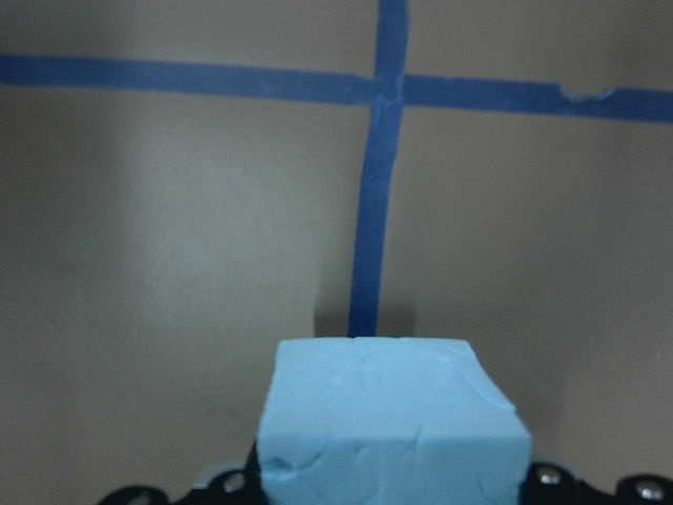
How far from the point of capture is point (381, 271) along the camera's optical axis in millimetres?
171

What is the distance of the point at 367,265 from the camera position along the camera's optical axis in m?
0.170

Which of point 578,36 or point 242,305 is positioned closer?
point 578,36

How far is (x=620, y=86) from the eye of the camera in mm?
151

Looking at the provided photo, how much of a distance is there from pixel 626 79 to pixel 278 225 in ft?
0.394

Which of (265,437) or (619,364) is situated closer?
(265,437)

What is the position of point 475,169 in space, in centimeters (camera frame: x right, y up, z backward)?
(4.5, 2.7, -16.0)

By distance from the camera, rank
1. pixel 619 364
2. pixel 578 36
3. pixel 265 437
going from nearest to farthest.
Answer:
pixel 265 437, pixel 578 36, pixel 619 364

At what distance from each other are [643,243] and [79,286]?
0.198 m

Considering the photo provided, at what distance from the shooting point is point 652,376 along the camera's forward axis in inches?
6.72

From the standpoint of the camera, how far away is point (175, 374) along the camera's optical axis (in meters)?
0.186

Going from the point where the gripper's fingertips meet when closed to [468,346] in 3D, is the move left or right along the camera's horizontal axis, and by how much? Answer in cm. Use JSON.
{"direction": "right", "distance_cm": 3.1}

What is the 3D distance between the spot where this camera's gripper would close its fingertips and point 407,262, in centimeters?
5.6

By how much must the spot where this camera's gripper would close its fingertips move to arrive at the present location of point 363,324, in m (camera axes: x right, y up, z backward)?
(-0.003, 0.032, -0.015)

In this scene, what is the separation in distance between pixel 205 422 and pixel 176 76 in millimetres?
127

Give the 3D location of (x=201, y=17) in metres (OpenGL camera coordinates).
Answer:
(-0.044, 0.076, -0.157)

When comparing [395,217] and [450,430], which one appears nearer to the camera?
[450,430]

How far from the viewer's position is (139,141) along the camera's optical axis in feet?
0.549

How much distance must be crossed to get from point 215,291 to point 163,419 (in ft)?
0.189

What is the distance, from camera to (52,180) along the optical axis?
0.567ft

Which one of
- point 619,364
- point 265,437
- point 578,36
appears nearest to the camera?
point 265,437

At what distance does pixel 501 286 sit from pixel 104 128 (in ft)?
0.480

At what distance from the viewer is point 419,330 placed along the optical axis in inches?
6.85

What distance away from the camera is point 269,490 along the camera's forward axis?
105mm

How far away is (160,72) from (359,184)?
0.076 m

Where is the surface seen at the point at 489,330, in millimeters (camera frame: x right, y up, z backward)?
(53, -28, -172)

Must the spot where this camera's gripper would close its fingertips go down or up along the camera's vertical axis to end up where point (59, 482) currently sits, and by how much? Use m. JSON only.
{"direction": "down", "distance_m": 0.038}
